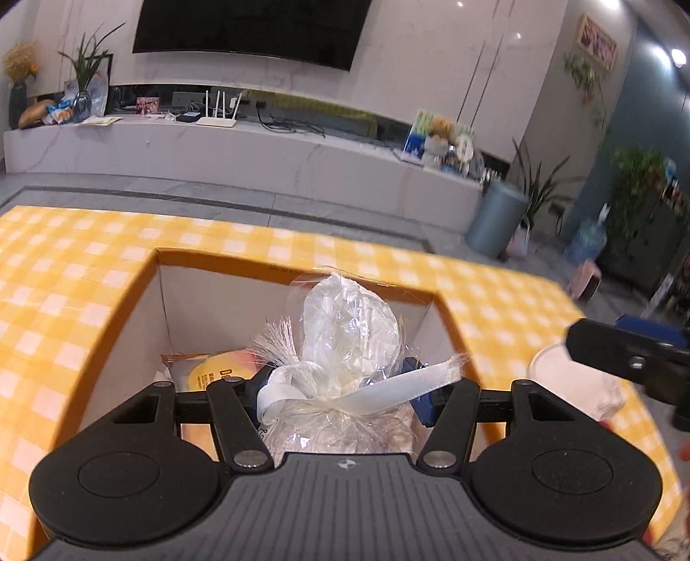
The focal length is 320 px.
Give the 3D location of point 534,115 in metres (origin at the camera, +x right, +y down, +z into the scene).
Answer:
(1.169, -1.084, 1.549)

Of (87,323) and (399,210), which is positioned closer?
(87,323)

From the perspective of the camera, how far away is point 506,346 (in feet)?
1.267

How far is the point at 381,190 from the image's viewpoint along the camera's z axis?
1565 millimetres

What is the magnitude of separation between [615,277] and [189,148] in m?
3.334

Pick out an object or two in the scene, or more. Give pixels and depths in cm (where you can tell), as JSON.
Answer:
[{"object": "white ribbon", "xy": [392, 386]}, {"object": "round yellow printed pack", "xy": [215, 370]}, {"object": "open orange cardboard box", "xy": [129, 311], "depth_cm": 15.8}]

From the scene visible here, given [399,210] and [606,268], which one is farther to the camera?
[606,268]

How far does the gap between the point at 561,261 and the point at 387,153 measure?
60.32 inches

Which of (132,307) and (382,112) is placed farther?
(382,112)

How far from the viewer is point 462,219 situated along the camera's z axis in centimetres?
169.7

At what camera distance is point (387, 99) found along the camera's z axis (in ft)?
4.866

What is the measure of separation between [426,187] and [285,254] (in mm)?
1341

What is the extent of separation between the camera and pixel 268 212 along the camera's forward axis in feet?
4.404

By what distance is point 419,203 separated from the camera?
1.622m

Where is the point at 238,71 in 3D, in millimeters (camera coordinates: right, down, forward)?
(-550, -1107, 1301)

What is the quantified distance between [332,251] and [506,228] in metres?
1.376

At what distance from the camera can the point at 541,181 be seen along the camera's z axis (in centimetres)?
181.4

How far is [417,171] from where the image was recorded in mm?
1514
